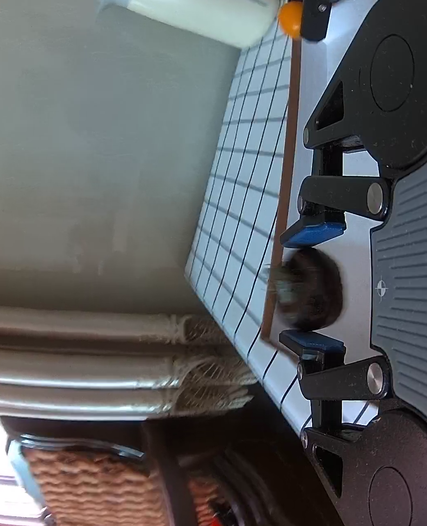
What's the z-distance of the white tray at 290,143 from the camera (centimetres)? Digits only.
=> 25.8
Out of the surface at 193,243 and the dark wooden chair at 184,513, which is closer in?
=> dark wooden chair at 184,513
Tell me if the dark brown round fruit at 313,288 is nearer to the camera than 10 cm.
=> No.
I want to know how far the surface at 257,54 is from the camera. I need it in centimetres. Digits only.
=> 40.9
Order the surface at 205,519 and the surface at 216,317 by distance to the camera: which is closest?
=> surface at 216,317
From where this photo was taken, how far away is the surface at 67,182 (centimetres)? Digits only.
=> 48.2
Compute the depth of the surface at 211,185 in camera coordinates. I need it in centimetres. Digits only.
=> 52.2
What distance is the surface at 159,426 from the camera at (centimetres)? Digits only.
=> 55.7
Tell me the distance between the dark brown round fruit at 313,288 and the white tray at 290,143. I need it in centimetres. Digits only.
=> 18.2
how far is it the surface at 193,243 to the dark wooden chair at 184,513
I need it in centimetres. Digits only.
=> 48.0
